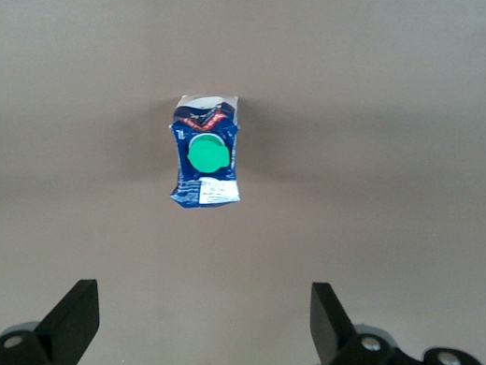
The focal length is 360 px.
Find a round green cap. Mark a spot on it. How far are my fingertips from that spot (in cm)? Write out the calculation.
Where the fingertips would meet: pixel (208, 291), depth ~ 16.4 cm
Round green cap: pixel (207, 151), depth ~ 30.5 cm
Forward = object depth - fingertip depth = 30.5 - 16.4 = 14.1 cm
Right of the fingertips ~ -1.0 cm
Down from the fingertips ~ -6.7 cm
Straight-line distance = sqrt(forward**2 + right**2 + down**2) = sqrt(14.1**2 + (-1.0)**2 + (-6.7)**2) = 15.6 cm
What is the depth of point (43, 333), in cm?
11.3
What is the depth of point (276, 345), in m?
0.615
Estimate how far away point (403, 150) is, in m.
0.508
